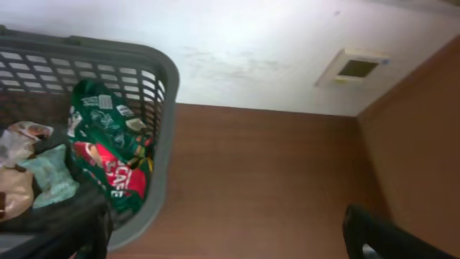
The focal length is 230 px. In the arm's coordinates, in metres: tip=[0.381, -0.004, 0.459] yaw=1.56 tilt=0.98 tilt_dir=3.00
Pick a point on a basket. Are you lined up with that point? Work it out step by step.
Basket: pixel (47, 62)
Where the gripper would land if lowered vertically: (184, 257)
Gap right in the image: about -0.266 m
Gap up in the image: about 0.271 m
Image right, in the arm's axes = (cos(yaw), sin(yaw)) = (cos(1.56), sin(1.56)) = (0.011, 1.000)
Image up, in the arm's axes = (-sin(yaw), cos(yaw)) = (-1.000, 0.011)
Move = gap right * image right + gap up * image up = -0.266 * (0.011, 1.000) + 0.271 * (-1.000, 0.011) = (-0.274, -0.263) m
New position = tip + move = (0.381, -0.004) + (-0.274, -0.263) = (0.107, -0.267) m
Distance to move = sqrt((-0.274)^2 + (-0.263)^2) = 0.380 m
Lined up (within 0.02 m)? 0.380 >= 0.02, so no
